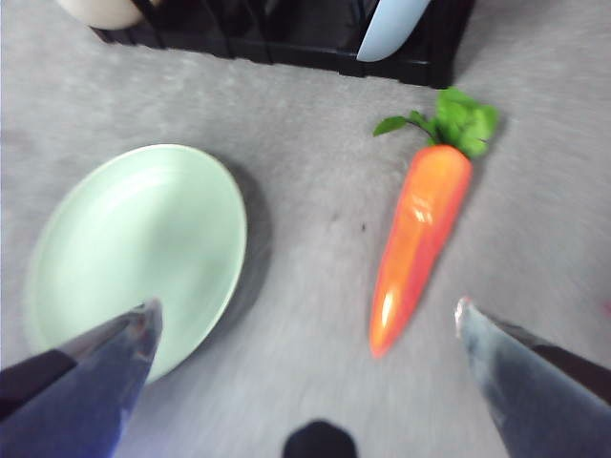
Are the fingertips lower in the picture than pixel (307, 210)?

yes

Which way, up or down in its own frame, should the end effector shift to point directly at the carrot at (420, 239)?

down

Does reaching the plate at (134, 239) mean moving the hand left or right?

left

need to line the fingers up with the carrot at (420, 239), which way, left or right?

right

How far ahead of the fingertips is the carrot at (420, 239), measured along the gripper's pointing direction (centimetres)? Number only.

13.5

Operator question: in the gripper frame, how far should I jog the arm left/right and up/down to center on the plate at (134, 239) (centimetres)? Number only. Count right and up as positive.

[-15.5, -7.3]

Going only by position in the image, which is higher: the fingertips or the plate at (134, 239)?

the plate at (134, 239)

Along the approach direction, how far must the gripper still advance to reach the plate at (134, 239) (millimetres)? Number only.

232

